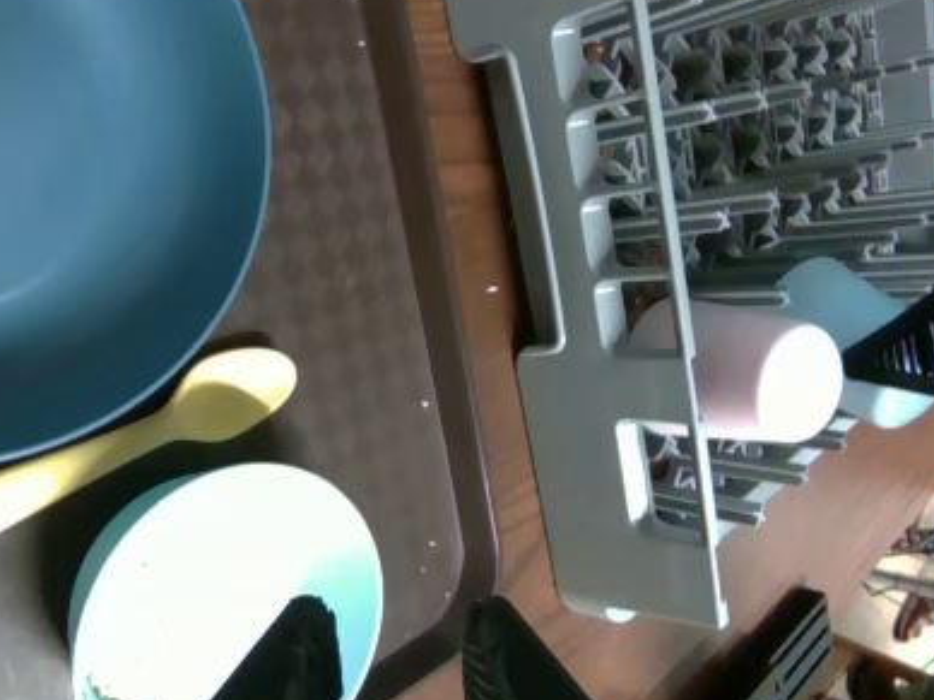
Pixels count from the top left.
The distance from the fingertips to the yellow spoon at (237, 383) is 22.3 cm.
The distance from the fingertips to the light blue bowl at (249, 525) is 22.2 cm.
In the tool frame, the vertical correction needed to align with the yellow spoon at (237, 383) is 7.2 cm down.
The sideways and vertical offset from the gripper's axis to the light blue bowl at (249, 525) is 5.5 cm left and 12.2 cm down.
